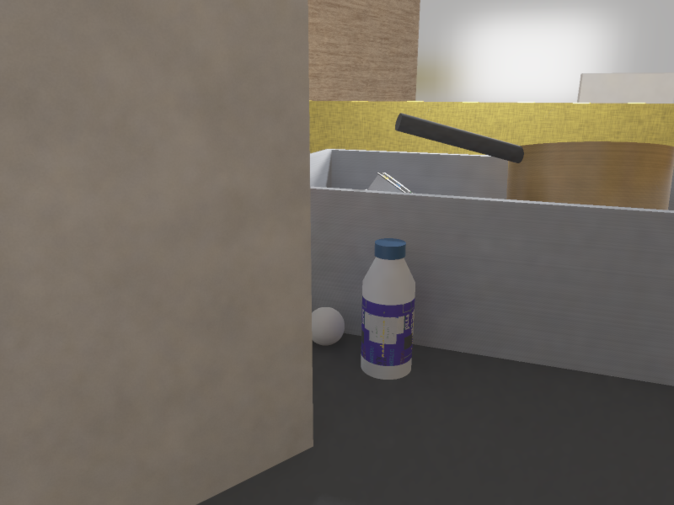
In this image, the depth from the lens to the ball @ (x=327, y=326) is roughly 56.1 centimeters.
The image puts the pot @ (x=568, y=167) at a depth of 61.7 centimeters.
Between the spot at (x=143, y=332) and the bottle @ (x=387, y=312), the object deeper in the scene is the bottle @ (x=387, y=312).
